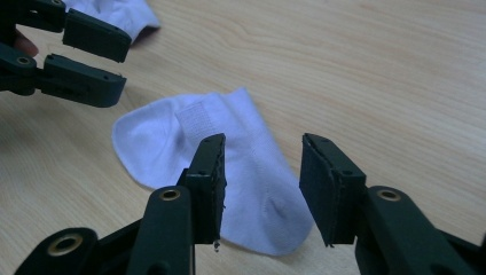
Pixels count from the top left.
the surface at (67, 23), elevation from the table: 0.059 m
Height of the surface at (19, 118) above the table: 0.000 m
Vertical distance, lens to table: 0.140 m
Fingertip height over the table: 0.044 m
